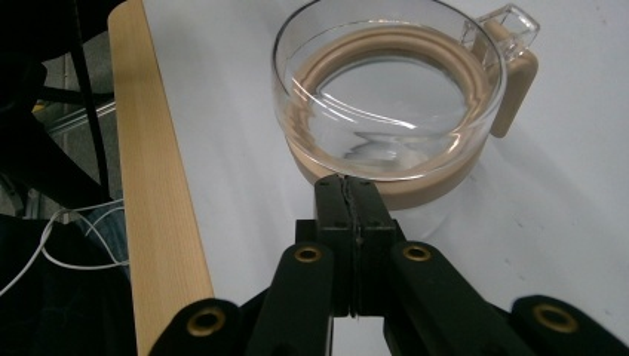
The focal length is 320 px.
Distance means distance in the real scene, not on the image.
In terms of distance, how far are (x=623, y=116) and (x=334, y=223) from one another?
0.222 metres

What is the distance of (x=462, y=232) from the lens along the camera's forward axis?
0.185 m

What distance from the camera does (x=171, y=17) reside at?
329 mm

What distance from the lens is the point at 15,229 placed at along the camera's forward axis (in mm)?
261

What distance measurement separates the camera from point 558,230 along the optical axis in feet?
0.576

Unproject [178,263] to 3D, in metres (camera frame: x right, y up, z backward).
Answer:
(-0.092, -0.058, -0.219)

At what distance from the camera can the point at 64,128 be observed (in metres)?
1.167

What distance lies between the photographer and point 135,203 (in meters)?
0.250

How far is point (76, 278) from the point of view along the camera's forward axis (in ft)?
0.841

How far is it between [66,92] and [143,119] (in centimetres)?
104.9

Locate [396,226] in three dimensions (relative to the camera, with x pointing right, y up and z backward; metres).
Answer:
(0.022, -0.013, -0.084)

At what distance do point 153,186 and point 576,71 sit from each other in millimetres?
314

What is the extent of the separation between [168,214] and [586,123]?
0.286 m

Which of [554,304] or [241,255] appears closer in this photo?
[554,304]

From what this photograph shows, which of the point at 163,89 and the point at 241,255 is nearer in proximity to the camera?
the point at 241,255

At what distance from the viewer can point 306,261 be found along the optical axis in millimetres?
68

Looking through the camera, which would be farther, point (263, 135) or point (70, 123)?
point (70, 123)
